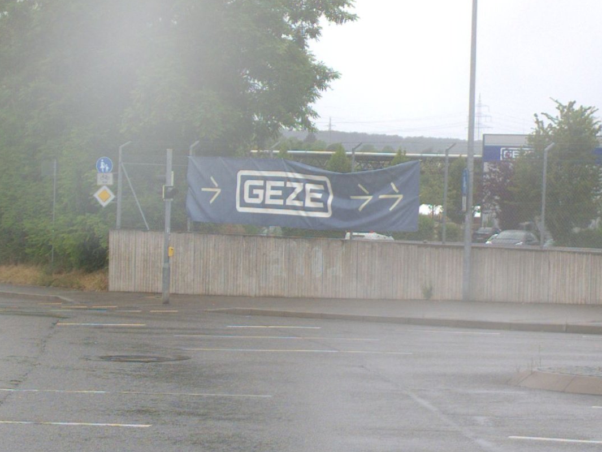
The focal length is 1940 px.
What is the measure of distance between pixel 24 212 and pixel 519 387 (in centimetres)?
4652

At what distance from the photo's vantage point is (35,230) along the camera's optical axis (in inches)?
2462

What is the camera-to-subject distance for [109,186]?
172 ft

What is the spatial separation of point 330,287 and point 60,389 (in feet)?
78.5

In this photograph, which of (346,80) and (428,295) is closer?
(428,295)

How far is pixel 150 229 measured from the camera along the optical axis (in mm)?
46301

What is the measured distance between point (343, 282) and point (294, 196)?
246cm

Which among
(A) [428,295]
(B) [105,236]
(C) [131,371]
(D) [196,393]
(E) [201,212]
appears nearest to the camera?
(D) [196,393]

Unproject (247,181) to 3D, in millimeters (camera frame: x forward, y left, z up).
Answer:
(44292, 1220, 1007)

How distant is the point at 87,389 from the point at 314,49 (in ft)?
112

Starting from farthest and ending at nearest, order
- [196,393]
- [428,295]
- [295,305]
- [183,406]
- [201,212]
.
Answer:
1. [201,212]
2. [428,295]
3. [295,305]
4. [196,393]
5. [183,406]

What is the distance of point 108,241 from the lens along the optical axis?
173ft

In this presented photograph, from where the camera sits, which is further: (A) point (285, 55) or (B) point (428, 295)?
(A) point (285, 55)

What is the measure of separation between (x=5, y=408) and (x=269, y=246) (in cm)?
2700

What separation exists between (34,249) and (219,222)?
49.7 feet

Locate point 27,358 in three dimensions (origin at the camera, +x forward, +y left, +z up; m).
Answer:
(22.88, 3.23, -1.55)

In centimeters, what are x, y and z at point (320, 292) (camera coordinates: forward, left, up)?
(4254, -43, -144)

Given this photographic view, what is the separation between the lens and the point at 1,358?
22879 mm

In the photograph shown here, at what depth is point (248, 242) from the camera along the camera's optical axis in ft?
144

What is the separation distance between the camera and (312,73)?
48902 mm

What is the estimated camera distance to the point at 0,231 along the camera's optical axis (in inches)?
2710

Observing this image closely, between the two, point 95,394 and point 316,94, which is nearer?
point 95,394

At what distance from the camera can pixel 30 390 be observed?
18699 mm
